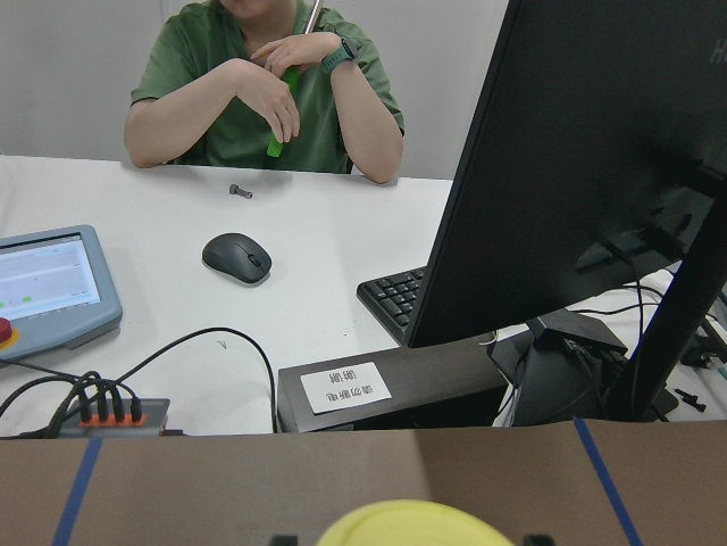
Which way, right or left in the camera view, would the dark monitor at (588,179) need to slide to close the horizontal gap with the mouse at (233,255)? left
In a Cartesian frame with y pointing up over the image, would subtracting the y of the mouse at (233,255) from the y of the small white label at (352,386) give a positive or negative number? negative
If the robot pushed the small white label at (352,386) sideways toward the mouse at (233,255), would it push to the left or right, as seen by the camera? left
